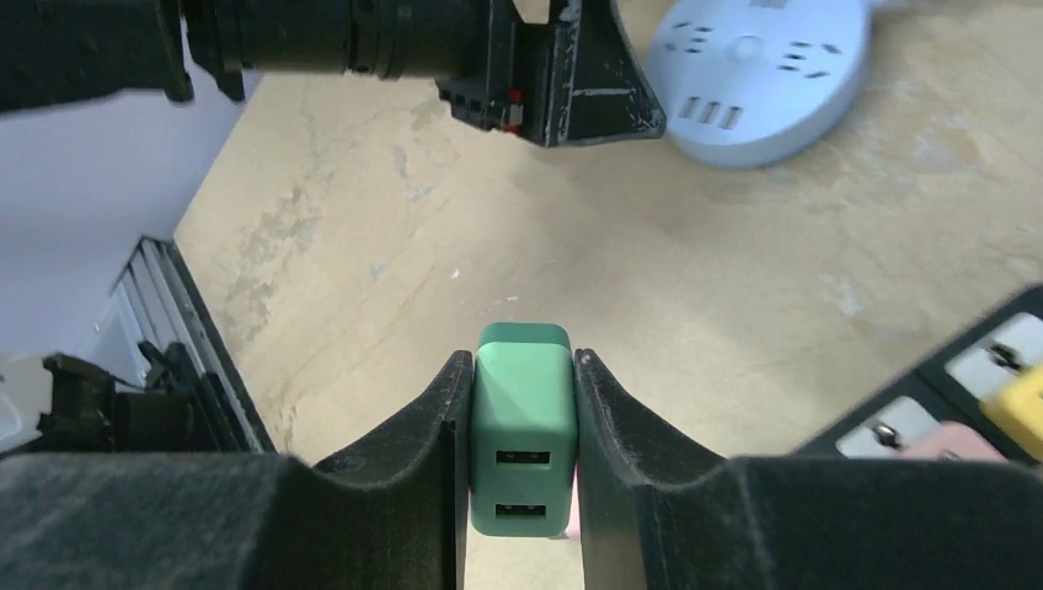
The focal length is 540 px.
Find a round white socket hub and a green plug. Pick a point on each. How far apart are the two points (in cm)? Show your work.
Round white socket hub: at (758, 62), depth ≈ 26.7 cm
Green plug: at (523, 402), depth ≈ 12.7 cm
Difference across the image ≈ 18.6 cm
Depth difference = 26.7 − 12.7 = 14.0 cm
Straight-line distance = √(difference across the image² + depth difference²) = √(18.6² + 14.0²) = 23.3 cm
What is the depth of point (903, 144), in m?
0.251
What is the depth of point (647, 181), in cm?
31.9
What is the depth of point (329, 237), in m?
0.474
